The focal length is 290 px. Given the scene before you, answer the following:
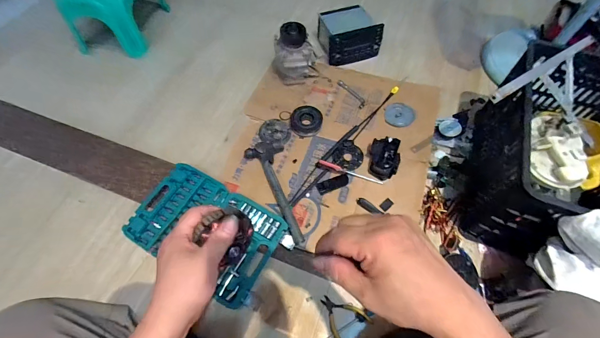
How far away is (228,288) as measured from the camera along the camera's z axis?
716 mm

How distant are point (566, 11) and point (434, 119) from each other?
25.31 inches

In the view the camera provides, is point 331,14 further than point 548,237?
Yes

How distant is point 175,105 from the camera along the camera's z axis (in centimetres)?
112.8

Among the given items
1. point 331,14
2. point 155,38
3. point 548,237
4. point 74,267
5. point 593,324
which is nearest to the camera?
point 593,324

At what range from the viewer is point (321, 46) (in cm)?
123.8

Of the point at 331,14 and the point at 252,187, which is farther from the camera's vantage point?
the point at 331,14

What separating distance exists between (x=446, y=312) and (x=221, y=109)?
95.7cm

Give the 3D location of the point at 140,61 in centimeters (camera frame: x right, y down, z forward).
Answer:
(-73.3, -49.1, 133.9)

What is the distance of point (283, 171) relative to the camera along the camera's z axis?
902 mm

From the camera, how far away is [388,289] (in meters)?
0.221

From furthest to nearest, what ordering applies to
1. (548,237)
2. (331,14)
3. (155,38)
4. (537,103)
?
(155,38), (331,14), (537,103), (548,237)

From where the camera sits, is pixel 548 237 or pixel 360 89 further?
pixel 360 89

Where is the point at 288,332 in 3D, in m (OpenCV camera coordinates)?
(-0.028, 0.389, 0.695)

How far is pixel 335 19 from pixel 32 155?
1188 millimetres

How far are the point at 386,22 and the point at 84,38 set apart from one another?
129.8 centimetres

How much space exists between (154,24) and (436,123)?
4.300 feet

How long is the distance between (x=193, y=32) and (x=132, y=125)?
2.001ft

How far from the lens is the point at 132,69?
52.15 inches

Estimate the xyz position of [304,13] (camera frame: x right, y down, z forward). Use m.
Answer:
(0.021, -0.736, 1.385)

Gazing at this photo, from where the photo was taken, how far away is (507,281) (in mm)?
707

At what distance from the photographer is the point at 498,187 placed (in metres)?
0.694

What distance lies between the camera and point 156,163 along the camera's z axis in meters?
0.934
